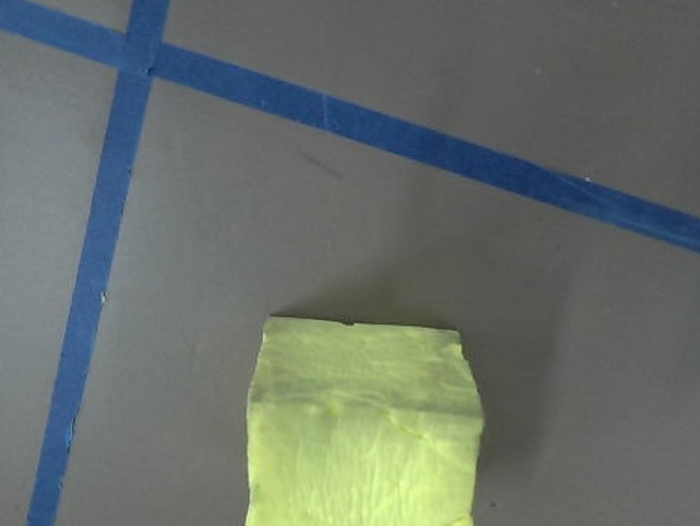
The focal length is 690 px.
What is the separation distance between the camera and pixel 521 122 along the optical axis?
0.205m

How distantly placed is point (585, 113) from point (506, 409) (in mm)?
97

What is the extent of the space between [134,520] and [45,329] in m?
0.078

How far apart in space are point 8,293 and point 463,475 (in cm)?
15.6

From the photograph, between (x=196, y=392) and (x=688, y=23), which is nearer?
(x=688, y=23)

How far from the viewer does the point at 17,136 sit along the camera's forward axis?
209 millimetres

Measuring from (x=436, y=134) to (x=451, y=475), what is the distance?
3.82 inches

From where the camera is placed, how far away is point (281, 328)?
0.213m

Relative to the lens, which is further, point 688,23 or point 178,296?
point 178,296

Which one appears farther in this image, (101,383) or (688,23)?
(101,383)

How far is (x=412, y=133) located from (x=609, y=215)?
0.211 feet

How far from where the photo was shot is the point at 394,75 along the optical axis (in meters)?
0.202

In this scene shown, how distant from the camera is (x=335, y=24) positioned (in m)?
0.199

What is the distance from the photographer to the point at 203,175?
0.693 ft

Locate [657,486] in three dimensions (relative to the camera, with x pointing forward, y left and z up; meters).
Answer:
(0.238, -0.105, -0.077)

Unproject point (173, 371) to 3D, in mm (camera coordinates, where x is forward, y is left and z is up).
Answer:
(230, 59, -37)

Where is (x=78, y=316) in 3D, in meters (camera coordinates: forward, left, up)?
(0.225, 0.089, -0.018)

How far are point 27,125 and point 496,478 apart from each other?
190 millimetres

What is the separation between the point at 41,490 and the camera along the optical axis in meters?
0.245

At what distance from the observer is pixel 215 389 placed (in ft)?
0.759

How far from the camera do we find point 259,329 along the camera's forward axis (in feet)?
0.738
